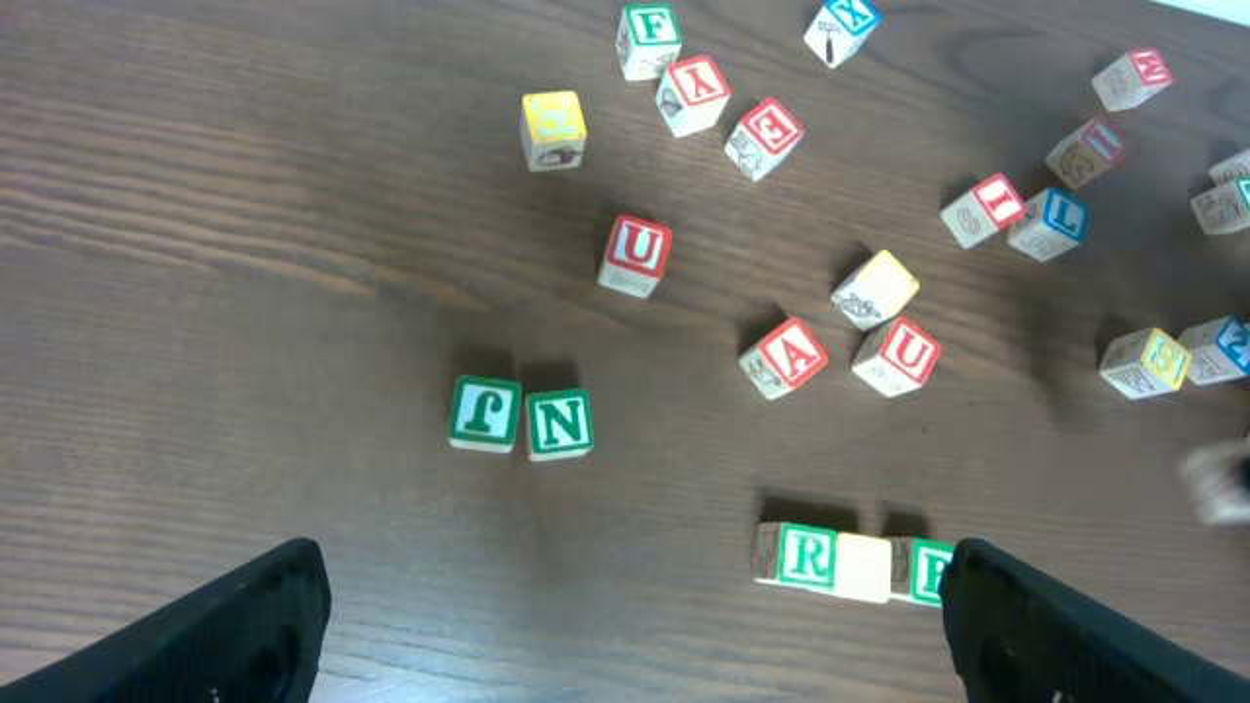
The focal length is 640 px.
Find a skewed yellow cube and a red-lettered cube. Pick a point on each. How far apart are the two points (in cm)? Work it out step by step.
Skewed yellow cube: pixel (553, 125), depth ≈ 34.1 cm
Red-lettered cube: pixel (895, 360), depth ≈ 34.5 cm
Gap in the image plane ≈ 22.5 cm
Depth gap = 34.5 − 34.1 = 0.4 cm
Straight-line distance = √(gap in the image plane² + depth gap²) = √(22.5² + 0.4²) = 22.5 cm
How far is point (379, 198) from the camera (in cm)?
34.2
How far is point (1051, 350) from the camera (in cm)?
40.6
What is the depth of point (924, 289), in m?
0.398
